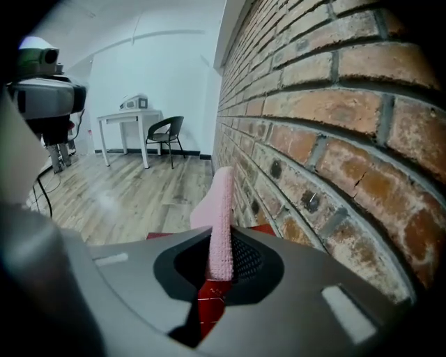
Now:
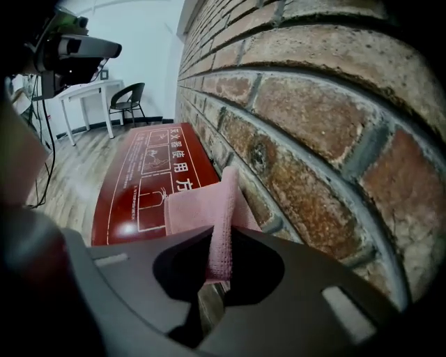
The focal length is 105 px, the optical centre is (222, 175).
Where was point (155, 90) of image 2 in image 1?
[193, 124]
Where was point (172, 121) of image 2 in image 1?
[209, 157]
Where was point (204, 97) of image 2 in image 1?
[335, 203]
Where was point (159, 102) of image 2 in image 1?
[198, 137]
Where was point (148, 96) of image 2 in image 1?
[186, 130]
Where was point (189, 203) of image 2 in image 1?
out of view
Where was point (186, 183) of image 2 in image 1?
out of view
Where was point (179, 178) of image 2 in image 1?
out of view
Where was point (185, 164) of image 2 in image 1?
out of view
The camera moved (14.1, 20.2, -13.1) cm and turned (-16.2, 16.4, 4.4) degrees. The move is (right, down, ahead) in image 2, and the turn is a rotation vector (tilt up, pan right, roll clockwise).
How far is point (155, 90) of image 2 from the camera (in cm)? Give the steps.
Same point in image 1: (193, 124)
Lens distortion: too large to triangulate
Depth by eye ≈ 121.6 cm
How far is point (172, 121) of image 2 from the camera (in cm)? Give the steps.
Same point in image 1: (209, 157)
Lens distortion: too large to triangulate
Depth by eye ≈ 161.2 cm
